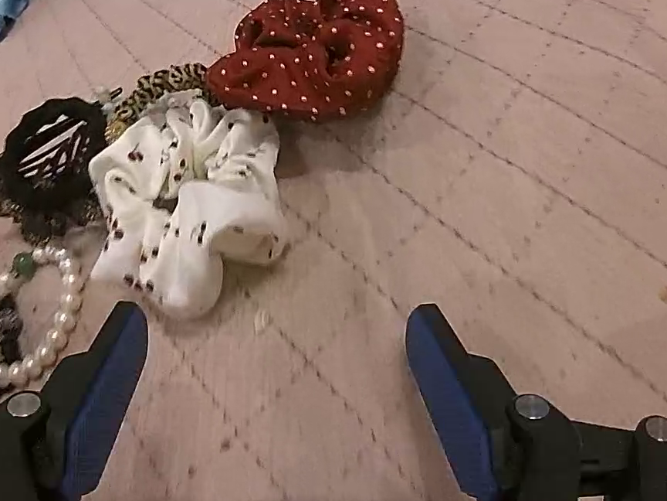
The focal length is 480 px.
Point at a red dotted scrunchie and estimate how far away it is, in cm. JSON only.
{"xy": [316, 62], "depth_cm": 16.0}
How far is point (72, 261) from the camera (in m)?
0.208
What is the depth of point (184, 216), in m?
0.150
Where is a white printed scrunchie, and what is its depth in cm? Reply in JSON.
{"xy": [192, 201], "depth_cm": 15.0}
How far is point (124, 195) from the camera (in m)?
0.169
